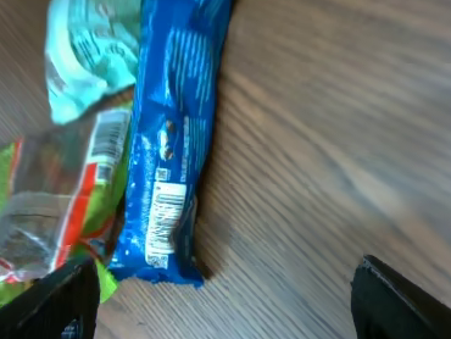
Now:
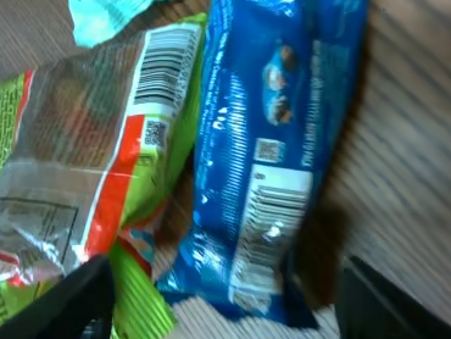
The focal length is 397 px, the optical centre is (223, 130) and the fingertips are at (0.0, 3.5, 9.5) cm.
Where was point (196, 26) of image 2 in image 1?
[128, 110]
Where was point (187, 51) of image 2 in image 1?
[122, 125]
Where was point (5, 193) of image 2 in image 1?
[13, 211]
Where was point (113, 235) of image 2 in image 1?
[79, 233]
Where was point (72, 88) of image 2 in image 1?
[51, 149]
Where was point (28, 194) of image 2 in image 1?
[28, 211]
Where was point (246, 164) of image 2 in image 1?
[152, 183]
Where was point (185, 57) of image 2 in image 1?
[122, 129]
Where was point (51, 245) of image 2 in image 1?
[43, 238]
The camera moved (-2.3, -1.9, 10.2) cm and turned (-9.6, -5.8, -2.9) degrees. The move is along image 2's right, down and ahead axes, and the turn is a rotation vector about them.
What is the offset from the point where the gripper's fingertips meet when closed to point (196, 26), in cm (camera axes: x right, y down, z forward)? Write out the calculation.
Same point in image 1: (128, 110)
Lens distortion: small
Corrected for the turn = (128, 110) rotated by (9.6, 5.8, 2.9) degrees = (171, 39)
Disparity in x = 171 - 196 = -25 px
Pixels from centre = 171 - 223 = -52 px
Depth = (focal length * move right - pixels from centre * move ahead) / disparity = (397 * (-2.3) - (-52) * 10.2) / (-25) = (-913.1 - (-530.4)) / (-25) = -382.7 / (-25) = 15.3 cm
Right of the camera = (x - centre x) * depth / focal length = (196 - 223) * 15.3 / 397 = -1.0 cm
Down from the camera = (y - centre y) * depth / focal length = (26 - 130) * 15.3 / 397 = -4.0 cm
Offset = (right, down, depth) - fingertips = (-1.0, -4.0, 15.3) - (0.0, 3.5, 9.5) = (-1.0, -7.5, 5.8) cm
Between the fingers? no
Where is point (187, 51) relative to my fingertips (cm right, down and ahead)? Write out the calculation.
Same point in image 1: (122, 125)
Lens distortion: small
Corrected for the turn = (122, 125) rotated by (9.6, 5.8, 2.9) degrees = (165, 54)
Disparity in x = 165 - 187 = -22 px
Pixels from centre = 165 - 223 = -58 px
Depth = (focal length * move right - pixels from centre * move ahead) / disparity = (397 * (-2.3) - (-58) * 10.2) / (-22) = (-913.1 - (-591.6)) / (-22) = -321.5 / (-22) = 14.6 cm
Right of the camera = (x - centre x) * depth / focal length = (187 - 223) * 14.6 / 397 = -1.3 cm
Down from the camera = (y - centre y) * depth / focal length = (51 - 130) * 14.6 / 397 = -2.9 cm
Offset = (right, down, depth) - fingertips = (-1.3, -2.9, 14.6) - (0.0, 3.5, 9.5) = (-1.3, -6.4, 5.1) cm
Between the fingers? no
